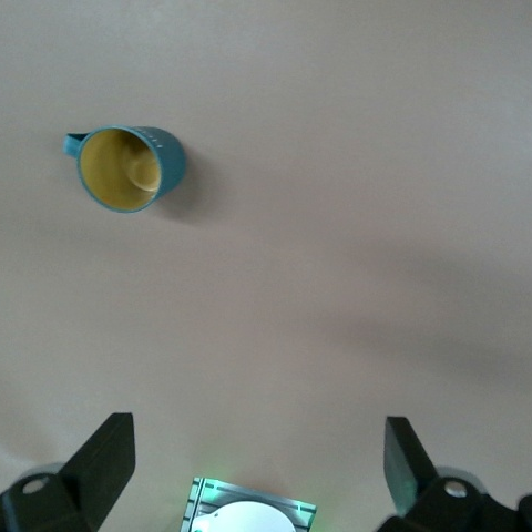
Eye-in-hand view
The gripper lines up with the cup by moving to the left.
Best lateral move for the gripper to line up with the handle: left.
